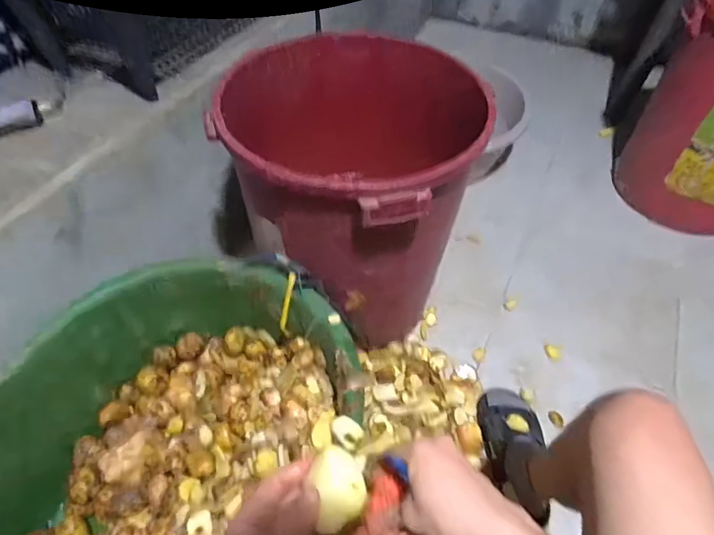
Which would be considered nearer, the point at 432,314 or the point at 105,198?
the point at 105,198

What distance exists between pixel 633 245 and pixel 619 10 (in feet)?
3.971

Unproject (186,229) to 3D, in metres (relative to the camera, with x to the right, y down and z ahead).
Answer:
(-0.388, -0.087, 1.038)

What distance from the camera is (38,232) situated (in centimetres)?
69.6

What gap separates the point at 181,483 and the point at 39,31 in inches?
33.99

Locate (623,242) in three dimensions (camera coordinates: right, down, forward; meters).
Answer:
(0.754, -0.071, 1.288)

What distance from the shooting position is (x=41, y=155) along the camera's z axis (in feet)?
2.489

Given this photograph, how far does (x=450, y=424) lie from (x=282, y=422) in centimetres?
36.4

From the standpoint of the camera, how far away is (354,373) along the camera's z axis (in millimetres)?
685

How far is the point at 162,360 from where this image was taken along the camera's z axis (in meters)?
0.862

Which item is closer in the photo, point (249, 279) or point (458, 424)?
point (249, 279)

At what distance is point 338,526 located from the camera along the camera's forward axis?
12.22 inches

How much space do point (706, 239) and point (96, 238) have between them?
1.519 metres

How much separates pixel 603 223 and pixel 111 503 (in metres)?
1.384

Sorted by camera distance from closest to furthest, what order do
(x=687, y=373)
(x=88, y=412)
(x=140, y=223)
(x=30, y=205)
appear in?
(x=30, y=205) < (x=88, y=412) < (x=140, y=223) < (x=687, y=373)

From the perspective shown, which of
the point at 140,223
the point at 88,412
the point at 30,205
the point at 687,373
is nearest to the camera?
the point at 30,205

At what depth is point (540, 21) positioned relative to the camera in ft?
6.554

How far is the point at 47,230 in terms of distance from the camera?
708mm

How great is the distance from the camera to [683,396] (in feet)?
3.324

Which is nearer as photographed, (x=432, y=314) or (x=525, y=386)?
(x=525, y=386)

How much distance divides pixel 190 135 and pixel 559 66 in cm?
173.4

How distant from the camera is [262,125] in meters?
0.843

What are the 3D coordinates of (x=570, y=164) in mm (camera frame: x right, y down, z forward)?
(687, -331, 1463)
